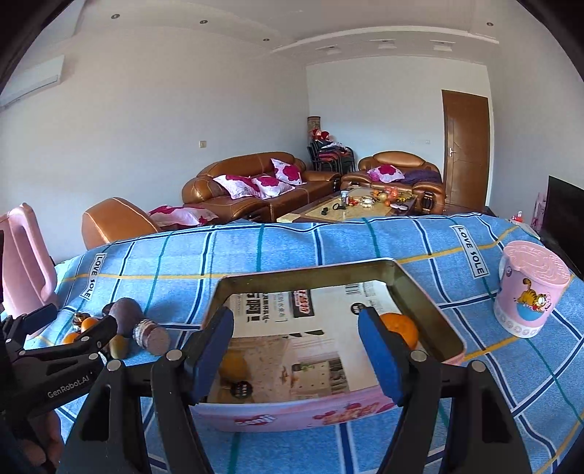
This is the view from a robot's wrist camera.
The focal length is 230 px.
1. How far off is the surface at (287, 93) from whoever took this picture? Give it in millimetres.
~3308 millimetres
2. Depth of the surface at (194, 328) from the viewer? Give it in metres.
~0.224 metres
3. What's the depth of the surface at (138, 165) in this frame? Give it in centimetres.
~175.0 centimetres
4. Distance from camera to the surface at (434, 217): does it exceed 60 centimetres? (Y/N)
N
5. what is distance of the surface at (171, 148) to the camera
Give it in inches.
~79.7 inches
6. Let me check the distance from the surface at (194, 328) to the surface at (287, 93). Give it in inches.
~167.2 inches
